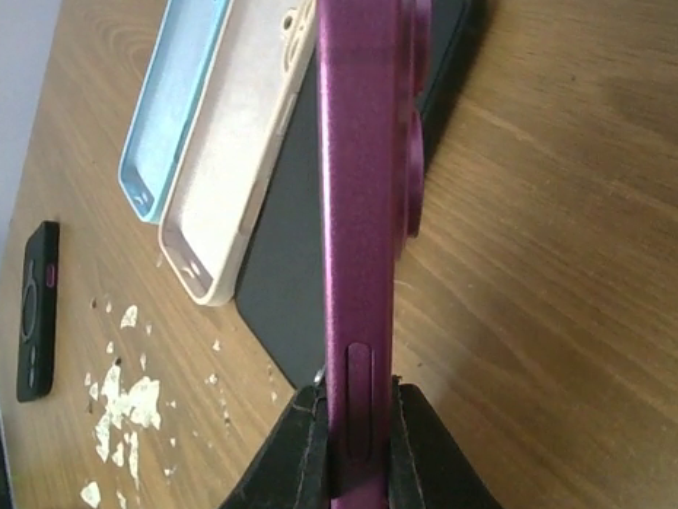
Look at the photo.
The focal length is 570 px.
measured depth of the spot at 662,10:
12.2 centimeters
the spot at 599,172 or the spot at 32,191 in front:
the spot at 599,172
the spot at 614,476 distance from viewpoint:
12.4 centimeters
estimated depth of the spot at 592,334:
13.0 centimeters
